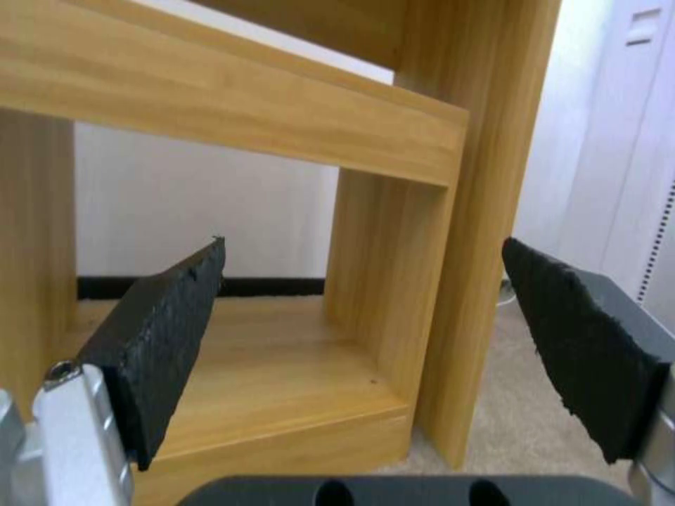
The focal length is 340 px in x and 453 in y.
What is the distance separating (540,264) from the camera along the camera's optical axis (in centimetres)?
10.6

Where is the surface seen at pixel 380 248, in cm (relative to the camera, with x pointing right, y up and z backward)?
(8.7, 0.2, -71.1)

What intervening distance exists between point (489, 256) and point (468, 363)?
15.4 cm

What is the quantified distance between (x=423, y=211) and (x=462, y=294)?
143 millimetres

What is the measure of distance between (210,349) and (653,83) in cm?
132.7

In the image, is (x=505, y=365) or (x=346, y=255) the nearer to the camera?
(x=346, y=255)

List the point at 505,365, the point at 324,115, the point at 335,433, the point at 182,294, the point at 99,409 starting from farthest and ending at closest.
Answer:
the point at 505,365 > the point at 335,433 > the point at 324,115 > the point at 182,294 > the point at 99,409

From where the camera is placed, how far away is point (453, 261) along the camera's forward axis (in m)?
0.652

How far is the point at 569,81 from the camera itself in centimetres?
157.3

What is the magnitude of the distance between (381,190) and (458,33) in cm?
26.7

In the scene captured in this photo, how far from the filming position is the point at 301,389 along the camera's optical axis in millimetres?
612

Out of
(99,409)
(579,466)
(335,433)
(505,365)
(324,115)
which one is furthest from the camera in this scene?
(505,365)

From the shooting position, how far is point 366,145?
0.471 meters

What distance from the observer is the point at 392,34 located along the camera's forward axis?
2.639ft

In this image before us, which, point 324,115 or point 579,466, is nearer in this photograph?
point 324,115

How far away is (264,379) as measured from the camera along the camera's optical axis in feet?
2.017

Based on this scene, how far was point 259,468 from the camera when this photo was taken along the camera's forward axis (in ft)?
1.664

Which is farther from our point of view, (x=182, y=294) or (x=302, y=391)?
(x=302, y=391)

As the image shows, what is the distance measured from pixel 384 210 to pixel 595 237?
881mm

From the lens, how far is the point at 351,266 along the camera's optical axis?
81.6 cm

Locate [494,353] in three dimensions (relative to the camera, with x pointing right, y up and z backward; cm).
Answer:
(50.7, -25.4, -110.5)

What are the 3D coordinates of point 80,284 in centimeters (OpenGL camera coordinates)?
(-68.0, -6.9, -89.1)

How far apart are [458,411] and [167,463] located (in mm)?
491
